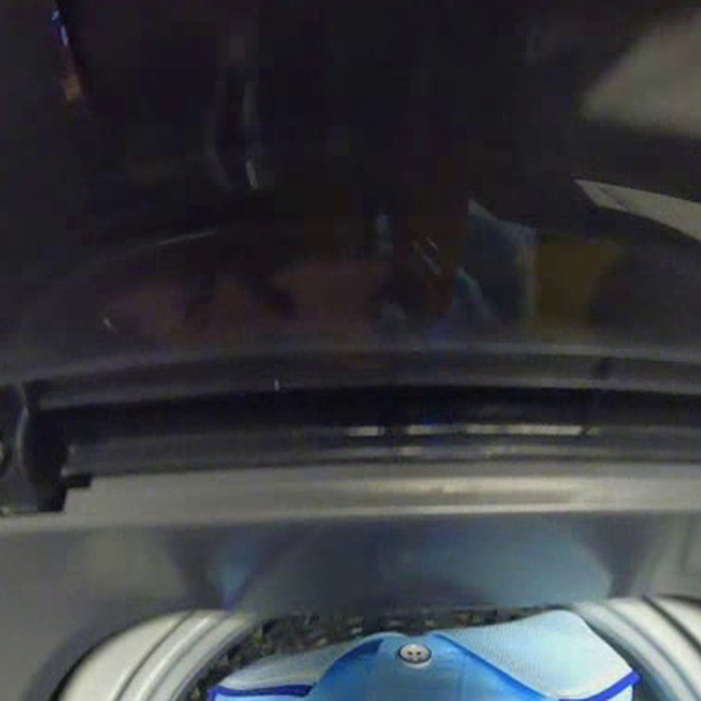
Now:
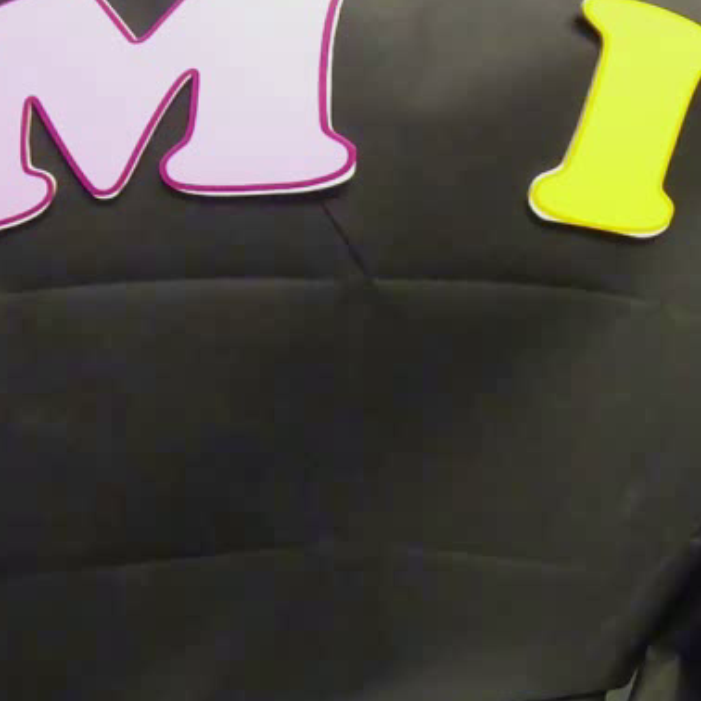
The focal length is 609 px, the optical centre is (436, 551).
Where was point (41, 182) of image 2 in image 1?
out of view
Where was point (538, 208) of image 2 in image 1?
out of view
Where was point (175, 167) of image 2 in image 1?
out of view
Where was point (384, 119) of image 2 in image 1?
out of view
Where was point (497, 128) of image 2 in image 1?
out of view
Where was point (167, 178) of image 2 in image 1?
out of view
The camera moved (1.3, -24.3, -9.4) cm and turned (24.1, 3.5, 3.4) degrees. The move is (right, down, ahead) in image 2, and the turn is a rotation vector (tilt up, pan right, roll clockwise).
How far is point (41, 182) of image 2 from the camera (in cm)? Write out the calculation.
Same point in image 1: out of view, so can't triangulate
Depth ~ 31.4 cm
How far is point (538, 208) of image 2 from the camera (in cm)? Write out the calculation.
Same point in image 1: out of view, so can't triangulate
Depth ~ 44.0 cm
